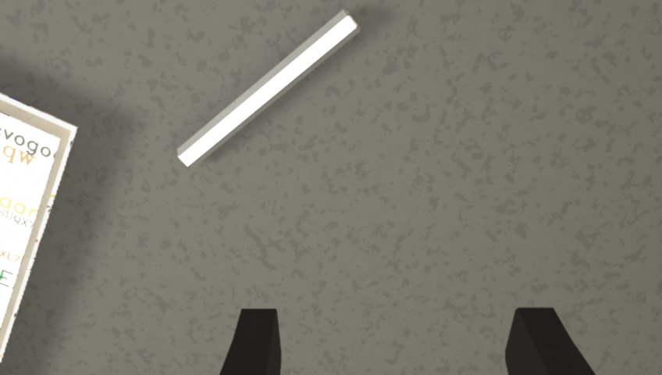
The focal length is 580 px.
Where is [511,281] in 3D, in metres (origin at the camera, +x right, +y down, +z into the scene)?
(0.076, 0.040, 0.246)

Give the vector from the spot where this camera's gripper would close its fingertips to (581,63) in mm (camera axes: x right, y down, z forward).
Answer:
(79, -72, 100)

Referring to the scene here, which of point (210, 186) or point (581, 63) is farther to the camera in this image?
point (210, 186)

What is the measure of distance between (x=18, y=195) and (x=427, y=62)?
161 mm

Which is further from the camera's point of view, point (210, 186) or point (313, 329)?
point (313, 329)

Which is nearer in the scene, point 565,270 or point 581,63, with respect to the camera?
point 581,63

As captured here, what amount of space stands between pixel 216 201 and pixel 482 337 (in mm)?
130

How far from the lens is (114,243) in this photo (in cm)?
24.4

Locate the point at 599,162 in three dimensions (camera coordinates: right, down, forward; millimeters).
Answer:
(104, -9, 225)

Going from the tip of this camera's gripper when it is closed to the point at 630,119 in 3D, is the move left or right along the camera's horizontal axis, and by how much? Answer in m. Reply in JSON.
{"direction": "right", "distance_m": 0.100}

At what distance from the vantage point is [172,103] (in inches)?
8.67

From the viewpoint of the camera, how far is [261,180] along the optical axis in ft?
0.758

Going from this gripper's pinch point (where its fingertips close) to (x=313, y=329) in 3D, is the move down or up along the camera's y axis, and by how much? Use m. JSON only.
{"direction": "down", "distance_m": 0.036}

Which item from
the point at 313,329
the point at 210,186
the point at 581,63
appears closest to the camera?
the point at 581,63

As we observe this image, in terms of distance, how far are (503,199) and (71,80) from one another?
17.2 centimetres

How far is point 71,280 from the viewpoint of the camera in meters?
0.251

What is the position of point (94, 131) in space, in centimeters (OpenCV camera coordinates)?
(-9.2, -2.2, 22.5)

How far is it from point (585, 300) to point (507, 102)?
96 mm

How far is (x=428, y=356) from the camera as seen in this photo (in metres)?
0.262

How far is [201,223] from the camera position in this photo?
0.784 feet

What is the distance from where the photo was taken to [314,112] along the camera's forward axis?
0.722 ft

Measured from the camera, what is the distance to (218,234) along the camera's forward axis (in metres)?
0.241

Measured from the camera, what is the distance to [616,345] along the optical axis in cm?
25.7

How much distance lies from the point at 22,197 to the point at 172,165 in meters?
0.057

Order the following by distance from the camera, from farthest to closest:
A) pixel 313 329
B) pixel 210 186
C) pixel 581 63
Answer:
pixel 313 329 > pixel 210 186 > pixel 581 63

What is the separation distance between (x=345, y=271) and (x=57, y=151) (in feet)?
0.403

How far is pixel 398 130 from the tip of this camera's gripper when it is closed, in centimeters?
12.3
